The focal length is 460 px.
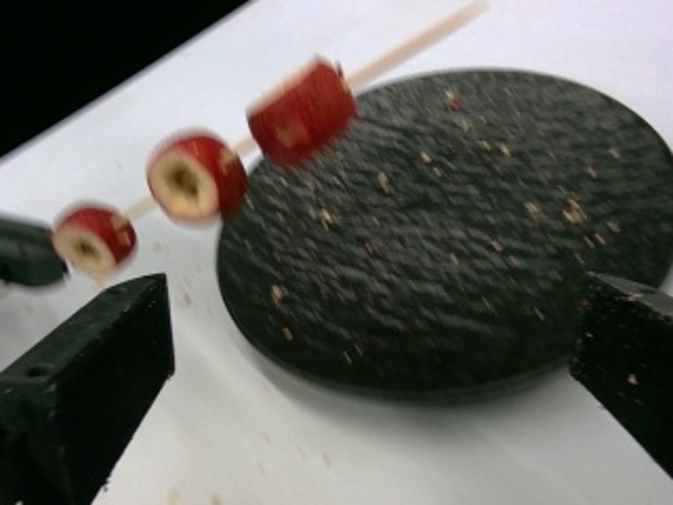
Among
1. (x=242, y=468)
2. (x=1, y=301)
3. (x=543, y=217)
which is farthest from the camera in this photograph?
(x=1, y=301)

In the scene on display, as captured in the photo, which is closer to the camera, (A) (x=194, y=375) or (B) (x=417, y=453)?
(B) (x=417, y=453)

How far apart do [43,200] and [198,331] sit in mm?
242

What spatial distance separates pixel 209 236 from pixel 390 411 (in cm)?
15.8

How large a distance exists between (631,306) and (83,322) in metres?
0.091

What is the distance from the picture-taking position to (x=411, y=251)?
0.696 feet

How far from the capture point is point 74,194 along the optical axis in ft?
1.203

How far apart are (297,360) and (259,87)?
287mm

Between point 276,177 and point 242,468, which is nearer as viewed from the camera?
point 242,468

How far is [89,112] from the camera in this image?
473 millimetres

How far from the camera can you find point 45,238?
0.631ft

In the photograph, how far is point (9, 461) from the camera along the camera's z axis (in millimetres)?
54

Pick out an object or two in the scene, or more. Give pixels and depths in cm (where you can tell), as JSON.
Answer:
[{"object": "slices", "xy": [196, 175]}, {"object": "plate", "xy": [514, 211], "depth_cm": 20.9}]

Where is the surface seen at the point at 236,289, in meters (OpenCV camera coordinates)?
(-0.047, 0.017, 0.213)

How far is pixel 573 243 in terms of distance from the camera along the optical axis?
0.186m

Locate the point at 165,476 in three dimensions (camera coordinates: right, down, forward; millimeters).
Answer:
(-70, 92, 185)

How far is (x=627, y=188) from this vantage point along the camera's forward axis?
0.190 m

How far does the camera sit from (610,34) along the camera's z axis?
29.1cm
